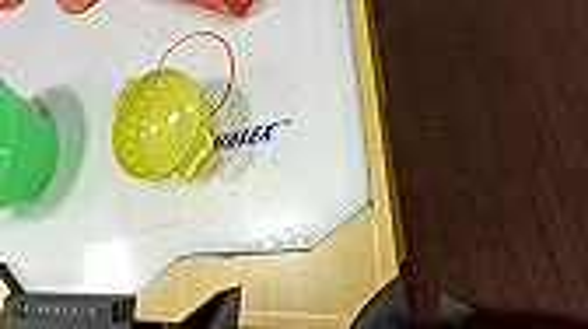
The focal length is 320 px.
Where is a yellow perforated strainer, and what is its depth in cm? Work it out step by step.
Position in the image: (162, 124)
Edges: (162, 68), (162, 176)
Size in pixels = 176 - 68 = 108 px
Physical size ~ 11.7 cm
Distance = focal length * physical size / size in pixels = 320 * 11.7 / 108 = 34.7 cm
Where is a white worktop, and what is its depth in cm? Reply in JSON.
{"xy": [288, 78], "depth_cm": 32.6}
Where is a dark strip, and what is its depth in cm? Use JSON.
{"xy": [54, 309], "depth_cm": 36.8}
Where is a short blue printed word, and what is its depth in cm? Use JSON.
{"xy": [253, 134], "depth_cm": 33.1}
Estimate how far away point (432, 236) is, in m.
0.911
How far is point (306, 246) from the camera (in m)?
0.282
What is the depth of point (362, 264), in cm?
24.7
